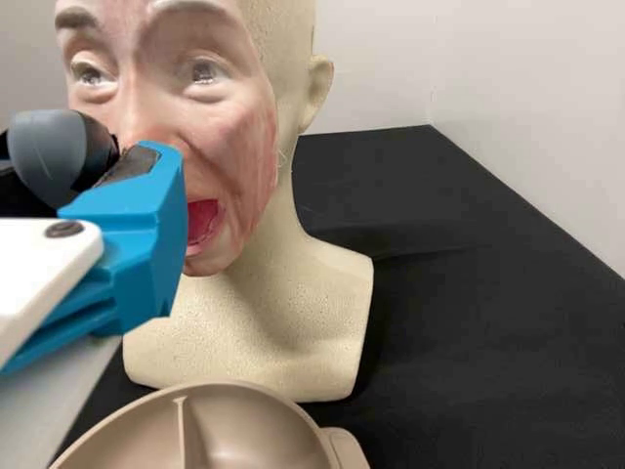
How far back from the lens is the bust near [265, 313]? If it isn't there, say 'N/A'.
327 millimeters.
